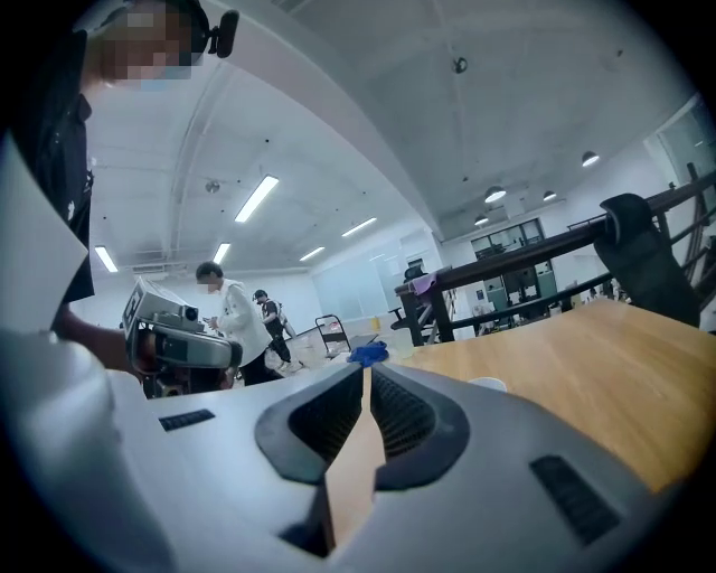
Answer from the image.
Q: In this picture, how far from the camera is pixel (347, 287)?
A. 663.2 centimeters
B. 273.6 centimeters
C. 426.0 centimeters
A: A
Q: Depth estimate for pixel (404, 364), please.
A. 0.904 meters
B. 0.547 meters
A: B
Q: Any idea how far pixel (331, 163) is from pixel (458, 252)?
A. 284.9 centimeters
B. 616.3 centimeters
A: B
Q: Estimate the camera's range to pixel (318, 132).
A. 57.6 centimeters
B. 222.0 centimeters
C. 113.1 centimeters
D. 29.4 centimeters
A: B
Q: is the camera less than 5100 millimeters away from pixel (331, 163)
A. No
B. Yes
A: B
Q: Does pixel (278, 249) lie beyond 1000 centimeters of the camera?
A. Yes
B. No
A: B
